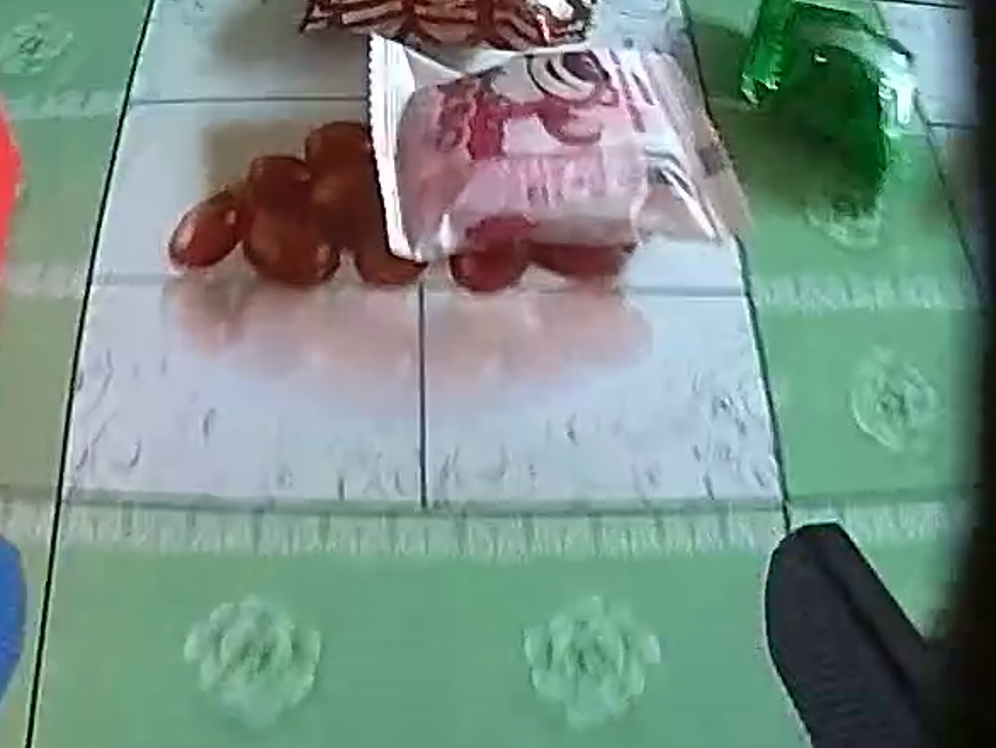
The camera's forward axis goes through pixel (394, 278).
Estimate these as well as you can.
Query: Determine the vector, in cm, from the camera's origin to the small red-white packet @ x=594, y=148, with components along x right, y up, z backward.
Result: (4.0, 2.2, -20.1)
